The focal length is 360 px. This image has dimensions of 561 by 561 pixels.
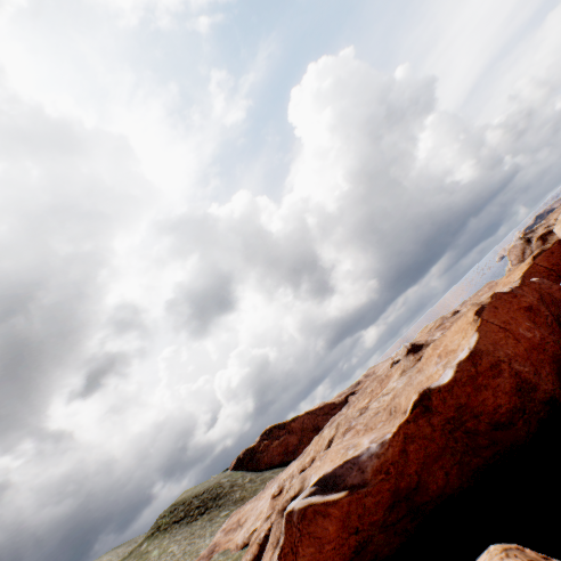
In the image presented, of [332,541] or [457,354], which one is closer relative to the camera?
[332,541]

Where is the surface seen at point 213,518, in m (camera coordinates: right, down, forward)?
(-9.25, 32.76, 49.40)

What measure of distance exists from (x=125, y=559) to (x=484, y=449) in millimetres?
56858

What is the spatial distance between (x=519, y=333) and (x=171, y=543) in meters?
48.7

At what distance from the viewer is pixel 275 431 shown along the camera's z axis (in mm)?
67543

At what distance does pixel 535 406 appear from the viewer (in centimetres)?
2587

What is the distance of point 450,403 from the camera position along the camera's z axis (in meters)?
24.1

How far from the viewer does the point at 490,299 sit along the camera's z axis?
101ft

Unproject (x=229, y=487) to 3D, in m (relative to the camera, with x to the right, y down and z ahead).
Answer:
(-8.02, 32.43, 56.32)

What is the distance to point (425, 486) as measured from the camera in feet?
75.4

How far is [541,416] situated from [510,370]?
13.9 ft

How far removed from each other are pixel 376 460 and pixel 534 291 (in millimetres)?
25582

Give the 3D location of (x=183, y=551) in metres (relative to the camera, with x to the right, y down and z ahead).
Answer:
(-11.86, 32.85, 43.28)

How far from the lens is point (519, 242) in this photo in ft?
231

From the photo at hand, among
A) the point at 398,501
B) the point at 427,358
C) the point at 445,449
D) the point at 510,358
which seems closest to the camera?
the point at 398,501

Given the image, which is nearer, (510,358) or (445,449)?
(445,449)

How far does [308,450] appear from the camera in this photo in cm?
3667

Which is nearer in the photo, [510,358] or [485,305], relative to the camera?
[510,358]

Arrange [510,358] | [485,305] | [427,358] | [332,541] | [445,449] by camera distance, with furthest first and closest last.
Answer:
[427,358], [485,305], [510,358], [445,449], [332,541]

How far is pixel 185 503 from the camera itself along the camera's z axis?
57438 mm

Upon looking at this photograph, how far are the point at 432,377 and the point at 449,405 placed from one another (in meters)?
3.69

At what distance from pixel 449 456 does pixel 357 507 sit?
7394 mm

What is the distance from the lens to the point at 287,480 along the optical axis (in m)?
33.9
